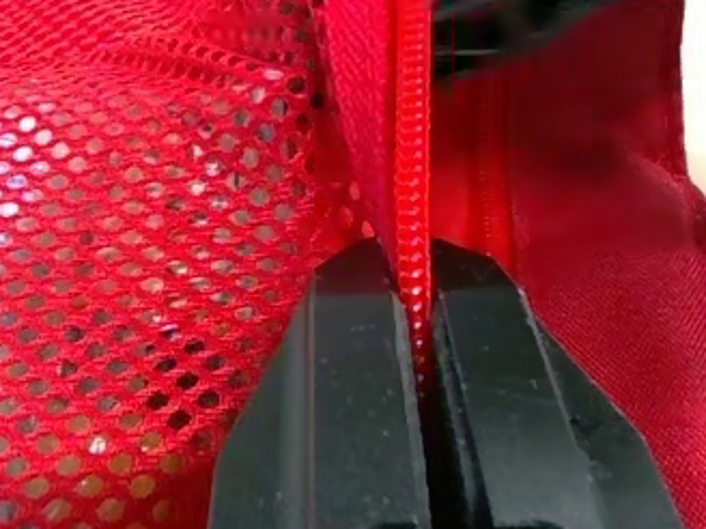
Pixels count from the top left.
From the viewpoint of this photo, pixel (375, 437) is 62 mm away.
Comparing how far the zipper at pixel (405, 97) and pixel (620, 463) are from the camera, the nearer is pixel (620, 463).
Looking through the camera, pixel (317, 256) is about 110 mm away.
